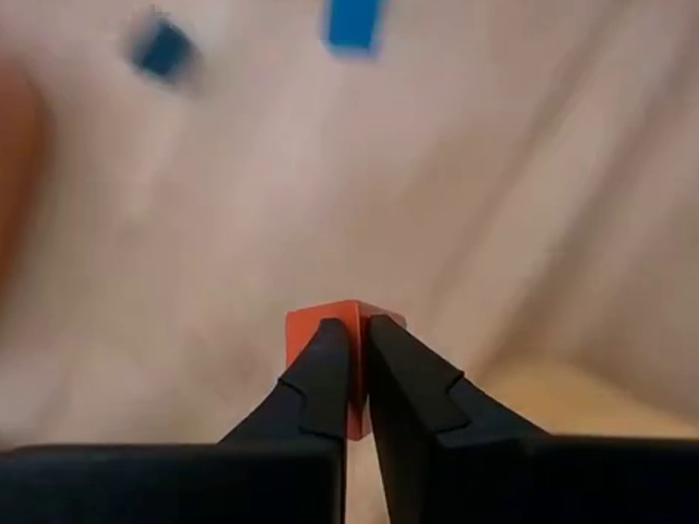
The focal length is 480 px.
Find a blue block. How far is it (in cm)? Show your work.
Pixel: (350, 21)
Edges: (329, 18), (376, 24)
Apparent size = √((376 − 329)² + (24 − 18)²) = 47 px
Actual size ≈ 2.7 cm
Depth = focal length × actual size / apparent size = 480 × 2.7 / 47 = 27.6 cm
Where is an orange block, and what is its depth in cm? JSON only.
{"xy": [353, 312], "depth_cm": 10.3}
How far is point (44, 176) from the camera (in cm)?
31.3
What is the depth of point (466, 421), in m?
0.061
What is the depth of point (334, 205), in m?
0.297
